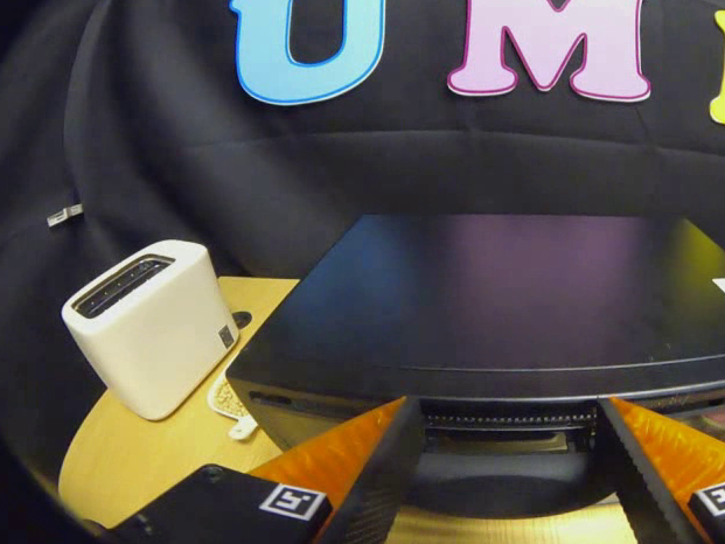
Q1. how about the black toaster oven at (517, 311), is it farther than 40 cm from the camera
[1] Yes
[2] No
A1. [2]

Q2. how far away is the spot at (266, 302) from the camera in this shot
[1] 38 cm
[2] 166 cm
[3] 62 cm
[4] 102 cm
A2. [3]

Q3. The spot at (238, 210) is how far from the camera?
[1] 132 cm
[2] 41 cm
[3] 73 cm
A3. [3]

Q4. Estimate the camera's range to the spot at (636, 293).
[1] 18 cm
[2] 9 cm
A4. [1]

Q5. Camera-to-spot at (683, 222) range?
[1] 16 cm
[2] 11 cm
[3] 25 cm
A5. [3]

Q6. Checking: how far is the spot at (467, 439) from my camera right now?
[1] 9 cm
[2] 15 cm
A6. [2]

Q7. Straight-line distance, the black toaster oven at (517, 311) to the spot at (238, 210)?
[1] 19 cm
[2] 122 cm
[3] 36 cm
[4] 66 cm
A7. [4]

